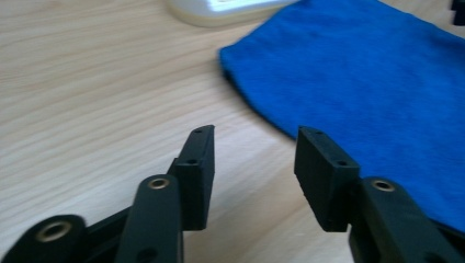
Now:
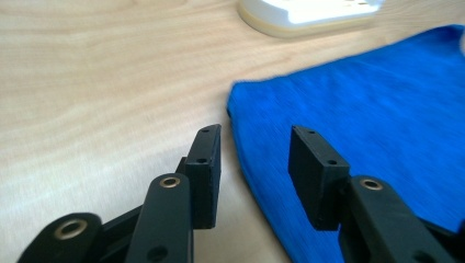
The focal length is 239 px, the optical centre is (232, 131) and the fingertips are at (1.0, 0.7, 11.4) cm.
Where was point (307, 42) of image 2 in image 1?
[235, 29]
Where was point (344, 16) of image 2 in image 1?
[268, 2]
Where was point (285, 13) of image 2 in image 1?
[208, 3]
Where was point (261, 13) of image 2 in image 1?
[187, 5]
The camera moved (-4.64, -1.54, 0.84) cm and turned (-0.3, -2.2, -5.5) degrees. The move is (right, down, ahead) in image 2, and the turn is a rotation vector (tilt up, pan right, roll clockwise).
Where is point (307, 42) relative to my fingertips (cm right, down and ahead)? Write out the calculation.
In image 1: (235, 29)
Lens distortion: small
Without the rotation = (235, 29) rotated by (0.3, 2.2, 5.5) degrees = (254, 29)
Disparity in x = 254 - 307 = -53 px
Pixels from centre = 254 - 232 = 22 px
Depth = (focal length * move right - pixels from centre * move ahead) / disparity = (239 * (-4.64) - 22 * 0.84) / (-53) = (-1108.96 - 18.48) / (-53) = -1127.44 / (-53) = 21.3 cm
Right of the camera ~ 6.7 cm
Down from the camera ~ -8.1 cm
Offset = (right, down, depth) - fingertips = (6.7, -8.1, 21.3) - (1.0, 0.7, 11.4) = (5.7, -8.8, 9.9) cm
Between the fingers? no
